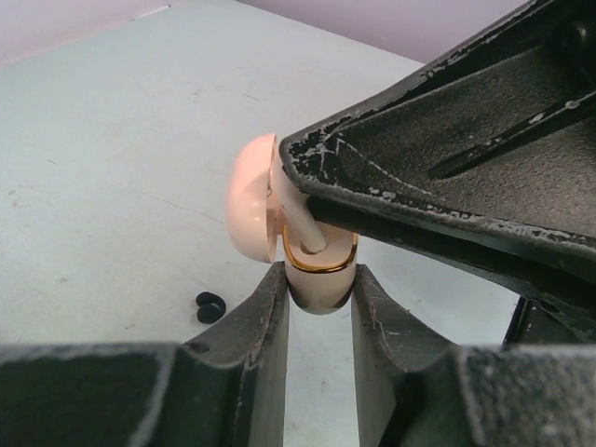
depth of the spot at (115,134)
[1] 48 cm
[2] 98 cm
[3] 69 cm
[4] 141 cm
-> 1
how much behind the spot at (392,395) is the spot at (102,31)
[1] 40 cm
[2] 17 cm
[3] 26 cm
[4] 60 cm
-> 4
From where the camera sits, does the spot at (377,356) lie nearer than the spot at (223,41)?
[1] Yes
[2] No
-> 1
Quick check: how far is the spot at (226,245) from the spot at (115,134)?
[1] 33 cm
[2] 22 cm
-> 2
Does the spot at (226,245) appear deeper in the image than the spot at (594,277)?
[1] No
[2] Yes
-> 2
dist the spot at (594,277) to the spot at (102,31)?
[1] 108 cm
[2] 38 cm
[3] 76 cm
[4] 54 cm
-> 3
